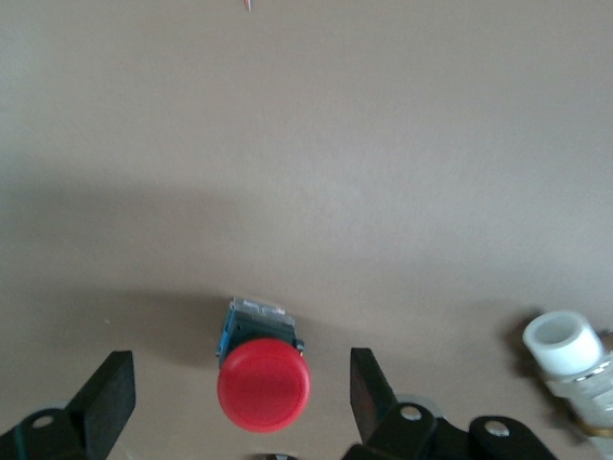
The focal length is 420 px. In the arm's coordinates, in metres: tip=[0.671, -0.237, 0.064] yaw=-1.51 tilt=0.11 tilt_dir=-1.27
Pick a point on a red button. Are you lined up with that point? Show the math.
Red button: at (263, 383)
Where the gripper would land: (243, 363)
Gap right in the image ≈ 0.008 m
Gap up in the image ≈ -0.007 m
Image right, in the arm's axes = (cos(yaw), sin(yaw)) = (cos(-1.51), sin(-1.51)) = (0.061, -0.998)
Image up, in the arm's axes = (-sin(yaw), cos(yaw)) = (0.998, 0.061)
Move = gap right * image right + gap up * image up = 0.008 * (0.061, -0.998) + (-0.007) * (0.998, 0.061) = (-0.006, -0.008) m
Target = tip + move = (0.671, -0.237) + (-0.006, -0.008) = (0.665, -0.245) m
Distance to move = sqrt((-0.006)^2 + (-0.008)^2) = 0.010 m
Lined up (within 0.02 m)? 0.010 < 0.02, so yes
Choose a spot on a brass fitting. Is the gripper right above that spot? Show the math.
Brass fitting: at (568, 346)
Where the gripper would land: (243, 363)
Gap right in the image ≈ 0.174 m
Gap up in the image ≈ -0.021 m (measured in the arm's xy plane; from this camera angle, the point appears above the landing spot)
Image right, in the arm's axes = (cos(yaw), sin(yaw)) = (cos(-1.51), sin(-1.51)) = (0.061, -0.998)
Image up, in the arm's axes = (-sin(yaw), cos(yaw)) = (0.998, 0.061)
Move = gap right * image right + gap up * image up = 0.174 * (0.061, -0.998) + (-0.021) * (0.998, 0.061) = (-0.010, -0.175) m
Target = tip + move = (0.671, -0.237) + (-0.010, -0.175) = (0.661, -0.412) m
Distance to move = sqrt((-0.010)^2 + (-0.175)^2) = 0.175 m
Lined up (within 0.02 m)? 0.175 >= 0.02, so no
